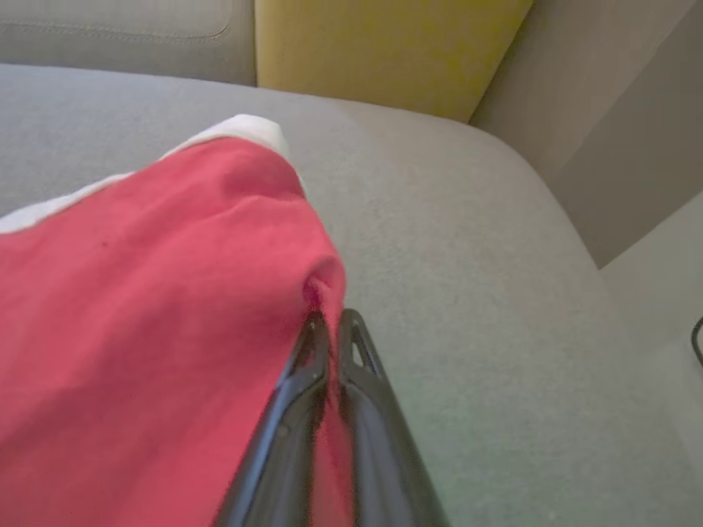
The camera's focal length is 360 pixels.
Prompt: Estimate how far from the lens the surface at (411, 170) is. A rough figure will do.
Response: Seen from the camera, the surface at (411, 170) lies at a depth of 31 cm.

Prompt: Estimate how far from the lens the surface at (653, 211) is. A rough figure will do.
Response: Seen from the camera, the surface at (653, 211) lies at a depth of 52 cm.

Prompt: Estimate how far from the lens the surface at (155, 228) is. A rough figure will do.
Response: Seen from the camera, the surface at (155, 228) lies at a depth of 13 cm.

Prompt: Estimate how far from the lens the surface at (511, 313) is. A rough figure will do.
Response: Seen from the camera, the surface at (511, 313) lies at a depth of 24 cm.

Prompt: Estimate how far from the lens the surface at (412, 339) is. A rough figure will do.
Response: Seen from the camera, the surface at (412, 339) lies at a depth of 21 cm.

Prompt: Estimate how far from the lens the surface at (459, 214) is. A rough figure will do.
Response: Seen from the camera, the surface at (459, 214) lies at a depth of 29 cm.

